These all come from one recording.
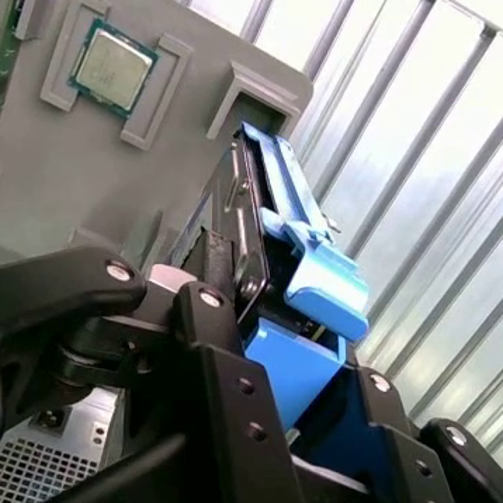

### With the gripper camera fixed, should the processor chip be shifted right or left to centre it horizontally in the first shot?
right

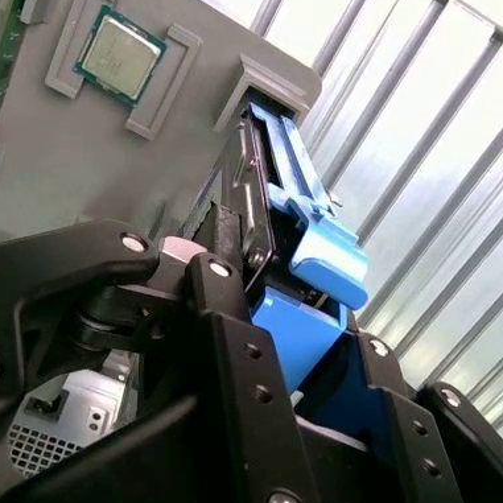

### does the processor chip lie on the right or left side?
left

